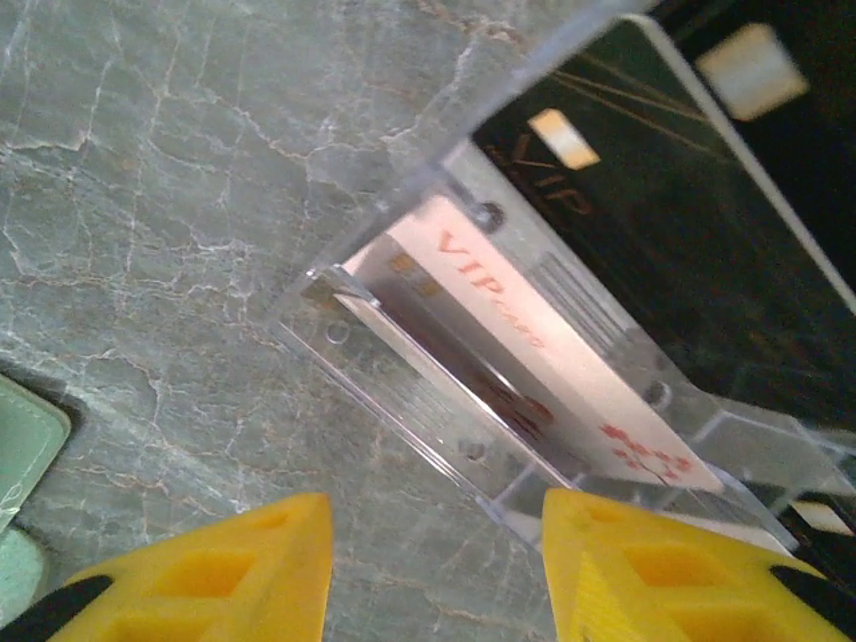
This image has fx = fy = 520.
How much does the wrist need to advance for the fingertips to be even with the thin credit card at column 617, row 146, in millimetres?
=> 13 millimetres
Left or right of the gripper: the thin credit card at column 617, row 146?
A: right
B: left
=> A: right
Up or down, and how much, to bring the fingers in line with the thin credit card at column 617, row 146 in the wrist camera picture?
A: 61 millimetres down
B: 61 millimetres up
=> B: 61 millimetres up
